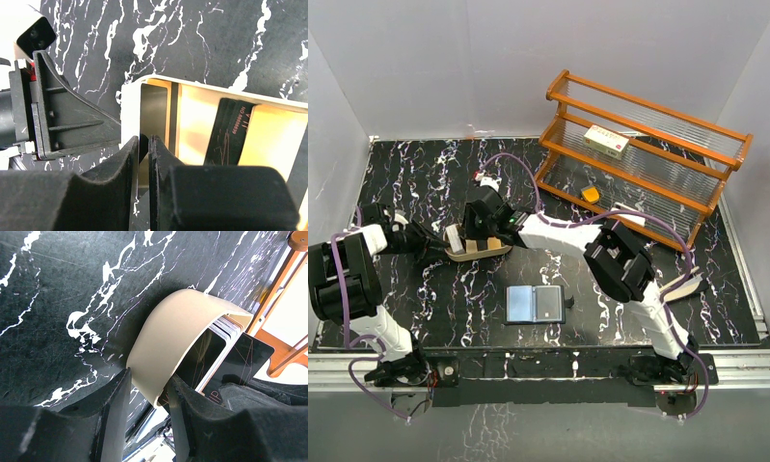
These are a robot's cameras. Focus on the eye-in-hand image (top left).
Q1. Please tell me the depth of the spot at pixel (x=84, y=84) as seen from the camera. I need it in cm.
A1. Its depth is about 29.5 cm.

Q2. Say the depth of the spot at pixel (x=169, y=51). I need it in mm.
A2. Its depth is about 208 mm.

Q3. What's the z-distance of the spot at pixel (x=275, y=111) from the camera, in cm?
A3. 14.2 cm from the camera.

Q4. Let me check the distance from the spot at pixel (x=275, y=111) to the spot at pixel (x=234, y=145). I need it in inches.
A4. It's about 1.7 in.

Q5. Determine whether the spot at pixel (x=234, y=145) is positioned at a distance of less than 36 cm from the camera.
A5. Yes.

